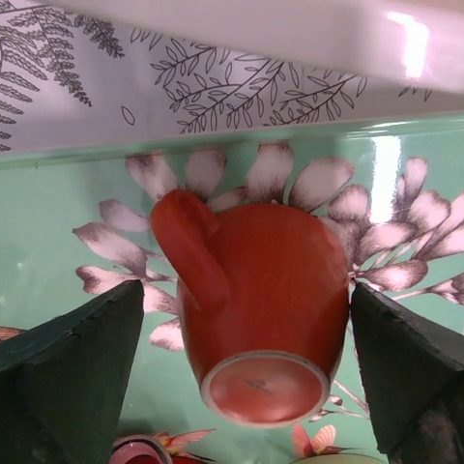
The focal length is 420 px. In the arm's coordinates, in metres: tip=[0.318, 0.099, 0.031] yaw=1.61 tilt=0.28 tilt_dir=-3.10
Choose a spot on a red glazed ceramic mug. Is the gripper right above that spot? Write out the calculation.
Red glazed ceramic mug: pixel (255, 255)
Where the gripper would land: (244, 288)
Offset right in the picture: about 0.004 m
Offset up in the picture: about 0.022 m
Picture right, in the arm's axes = (cos(yaw), sin(yaw)) = (cos(1.61), sin(1.61)) = (-0.039, 0.999)
Picture up, in the arm's axes = (-sin(yaw), cos(yaw)) = (-0.999, -0.039)
Move = offset right * picture right + offset up * picture up = 0.004 * (-0.039, 0.999) + 0.022 * (-0.999, -0.039) = (-0.022, 0.003) m
New position = tip + move = (0.318, 0.099) + (-0.022, 0.003) = (0.296, 0.102) m
Distance to move = sqrt((-0.022)^2 + 0.003^2) = 0.022 m
Lined up (within 0.02 m)? 0.022 >= 0.02, so no
